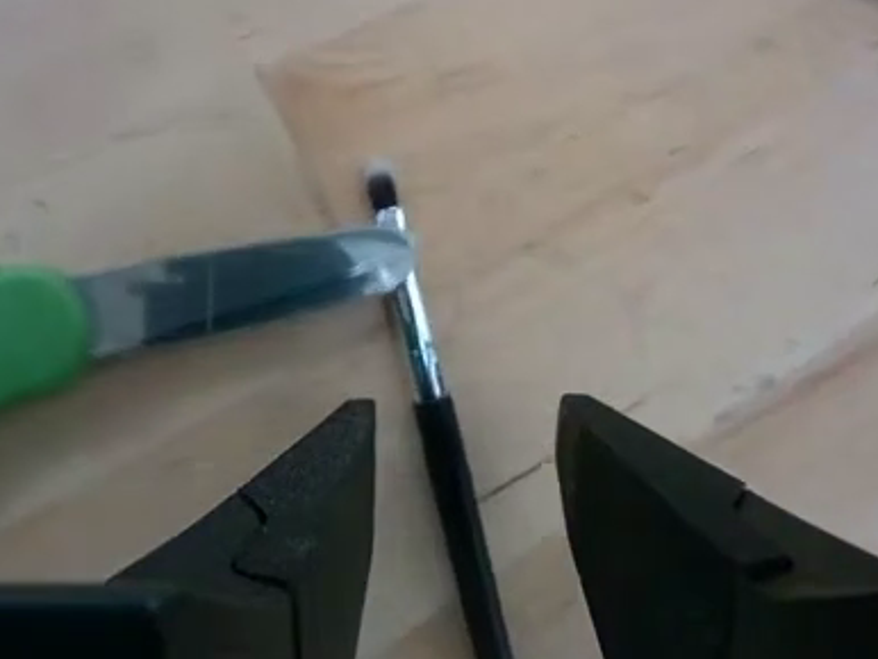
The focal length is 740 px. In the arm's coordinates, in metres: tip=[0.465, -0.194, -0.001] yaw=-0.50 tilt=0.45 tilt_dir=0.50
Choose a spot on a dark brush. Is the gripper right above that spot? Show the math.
Dark brush: pixel (431, 394)
Spot straight below the gripper: (452, 419)
Gap right in the image ≈ -0.005 m
Gap up in the image ≈ 0.004 m
Image right, in the arm's axes = (cos(yaw), sin(yaw)) = (cos(-0.50), sin(-0.50)) = (0.878, -0.479)
Image up, in the arm's axes = (-sin(yaw), cos(yaw)) = (0.479, 0.878)
Move = gap right × image right + gap up × image up = -0.005 × (0.878, -0.479) + 0.004 × (0.479, 0.878) = (-0.002, 0.006) m
Target = tip + move = (0.465, -0.194) + (-0.002, 0.006) = (0.463, -0.188) m
Length of the move = √((-0.002)² + 0.006²) = 0.006 m
Lined up (within 0.02 m)? 0.006 < 0.02, so yes
